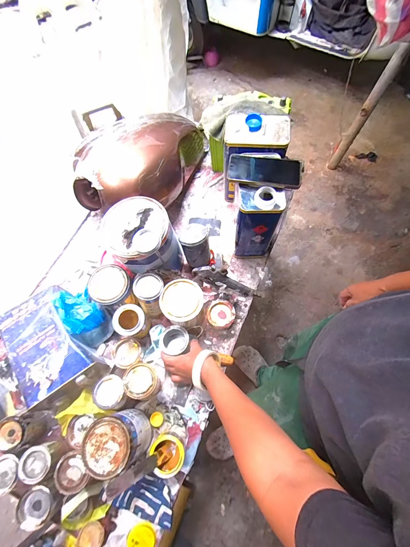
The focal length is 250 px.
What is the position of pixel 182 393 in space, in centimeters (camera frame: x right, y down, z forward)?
(-5.6, 30.0, 62.7)

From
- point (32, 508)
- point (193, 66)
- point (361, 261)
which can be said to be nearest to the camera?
point (32, 508)

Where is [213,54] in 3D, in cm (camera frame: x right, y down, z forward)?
(7.0, -185.7, 212.3)

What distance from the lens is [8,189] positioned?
161.5cm

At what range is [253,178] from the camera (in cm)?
57.2

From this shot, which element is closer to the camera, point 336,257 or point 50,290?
point 50,290

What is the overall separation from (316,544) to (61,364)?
54.5cm

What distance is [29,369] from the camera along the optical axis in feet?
1.850

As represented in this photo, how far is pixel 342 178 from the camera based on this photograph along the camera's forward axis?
179.5 centimetres

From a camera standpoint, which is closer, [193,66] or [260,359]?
[260,359]

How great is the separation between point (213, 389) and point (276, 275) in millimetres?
1119

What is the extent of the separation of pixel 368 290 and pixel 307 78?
2.367 metres

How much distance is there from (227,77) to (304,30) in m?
0.649

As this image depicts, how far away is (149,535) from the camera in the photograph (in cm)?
52.5

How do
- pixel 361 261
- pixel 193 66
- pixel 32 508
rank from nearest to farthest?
1. pixel 32 508
2. pixel 361 261
3. pixel 193 66

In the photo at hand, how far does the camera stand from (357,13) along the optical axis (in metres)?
1.762

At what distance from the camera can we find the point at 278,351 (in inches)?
52.97

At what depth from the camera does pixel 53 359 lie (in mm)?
569

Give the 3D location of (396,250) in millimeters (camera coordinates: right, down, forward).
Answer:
(1222, -147, 1594)

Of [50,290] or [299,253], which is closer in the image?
[50,290]

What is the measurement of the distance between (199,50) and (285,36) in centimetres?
69.4

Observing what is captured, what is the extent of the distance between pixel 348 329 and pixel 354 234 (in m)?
1.495

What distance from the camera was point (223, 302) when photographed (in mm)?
667
